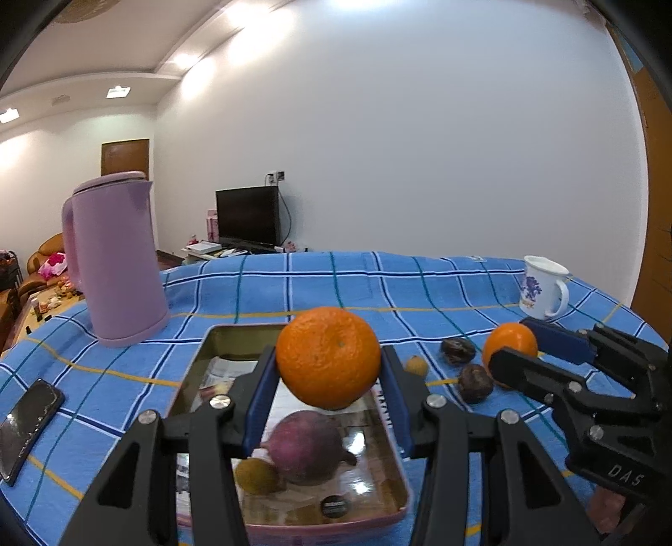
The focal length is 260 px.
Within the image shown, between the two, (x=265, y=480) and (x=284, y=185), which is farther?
(x=284, y=185)

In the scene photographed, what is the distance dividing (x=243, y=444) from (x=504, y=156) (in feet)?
4.726

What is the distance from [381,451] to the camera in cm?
15.1

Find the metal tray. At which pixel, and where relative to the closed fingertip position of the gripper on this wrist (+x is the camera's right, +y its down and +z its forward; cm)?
(219, 336), offset (-11.6, 1.7, 12.1)

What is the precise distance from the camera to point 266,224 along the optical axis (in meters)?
1.807

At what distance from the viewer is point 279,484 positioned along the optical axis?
129mm

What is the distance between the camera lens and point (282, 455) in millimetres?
124

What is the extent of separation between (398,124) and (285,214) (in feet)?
3.372

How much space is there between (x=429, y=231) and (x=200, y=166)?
240.6cm

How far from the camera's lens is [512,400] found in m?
0.192

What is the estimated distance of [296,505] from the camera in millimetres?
119

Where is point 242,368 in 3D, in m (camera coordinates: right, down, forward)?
(-0.092, 0.086, 0.252)

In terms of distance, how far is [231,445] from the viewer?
0.203 feet

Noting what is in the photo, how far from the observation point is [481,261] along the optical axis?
0.460 m

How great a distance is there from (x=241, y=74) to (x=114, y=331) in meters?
2.533

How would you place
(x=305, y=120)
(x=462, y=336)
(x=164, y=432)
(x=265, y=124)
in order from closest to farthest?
(x=164, y=432) → (x=462, y=336) → (x=305, y=120) → (x=265, y=124)

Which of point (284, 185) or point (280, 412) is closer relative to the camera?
point (280, 412)

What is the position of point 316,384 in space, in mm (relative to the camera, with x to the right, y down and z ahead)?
(-5, 37, 93)
